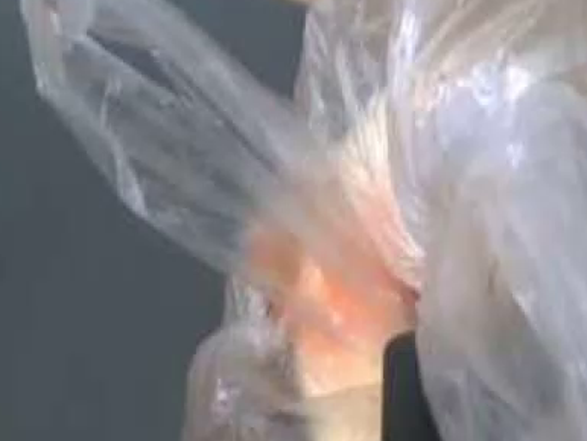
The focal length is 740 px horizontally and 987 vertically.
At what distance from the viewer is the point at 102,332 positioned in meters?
0.217

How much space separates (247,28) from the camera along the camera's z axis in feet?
0.963

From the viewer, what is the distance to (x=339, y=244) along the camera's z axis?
0.135 m

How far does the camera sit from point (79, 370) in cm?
21.0

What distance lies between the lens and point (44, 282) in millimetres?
231

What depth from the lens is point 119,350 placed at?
212 mm

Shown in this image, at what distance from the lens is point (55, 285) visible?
0.229 metres

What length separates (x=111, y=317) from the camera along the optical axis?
219 mm

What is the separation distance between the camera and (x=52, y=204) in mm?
249
